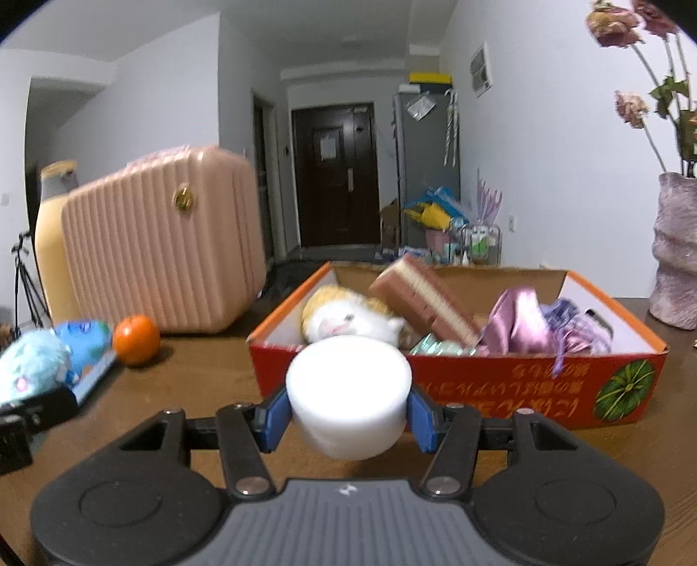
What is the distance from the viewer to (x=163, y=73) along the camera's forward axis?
192.8 cm

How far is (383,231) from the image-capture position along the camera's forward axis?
14.719 ft

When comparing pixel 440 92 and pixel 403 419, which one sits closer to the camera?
pixel 403 419

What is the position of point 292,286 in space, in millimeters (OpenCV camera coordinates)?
(-219, -106, 1231)

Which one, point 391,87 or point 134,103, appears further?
point 391,87

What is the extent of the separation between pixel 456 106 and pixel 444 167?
61.1cm

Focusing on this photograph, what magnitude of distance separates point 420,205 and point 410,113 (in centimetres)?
87.5

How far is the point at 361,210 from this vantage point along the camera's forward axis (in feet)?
14.933

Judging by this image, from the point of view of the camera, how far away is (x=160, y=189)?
316 mm

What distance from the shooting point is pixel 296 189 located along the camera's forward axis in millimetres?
4474

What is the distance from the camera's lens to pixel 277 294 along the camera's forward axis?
4.023 feet

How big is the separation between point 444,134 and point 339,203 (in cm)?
227.0

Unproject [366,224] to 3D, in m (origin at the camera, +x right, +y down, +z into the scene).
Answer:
(0.246, -1.317, 4.631)

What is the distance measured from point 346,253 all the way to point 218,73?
291.2 cm

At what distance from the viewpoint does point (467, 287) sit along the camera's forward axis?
1.306ft

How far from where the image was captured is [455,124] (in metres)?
2.408

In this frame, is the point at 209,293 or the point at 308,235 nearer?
the point at 209,293

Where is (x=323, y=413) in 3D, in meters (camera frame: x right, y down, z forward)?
(-0.010, 0.037, 0.116)

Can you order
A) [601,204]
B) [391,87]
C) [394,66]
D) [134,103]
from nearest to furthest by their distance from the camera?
1. [601,204]
2. [134,103]
3. [394,66]
4. [391,87]

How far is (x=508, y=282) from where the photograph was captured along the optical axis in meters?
0.383

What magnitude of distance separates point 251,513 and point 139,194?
407 millimetres

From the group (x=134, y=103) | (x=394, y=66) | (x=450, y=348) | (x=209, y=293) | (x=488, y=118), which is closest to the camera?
(x=450, y=348)

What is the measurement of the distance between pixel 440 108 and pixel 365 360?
9.904 ft
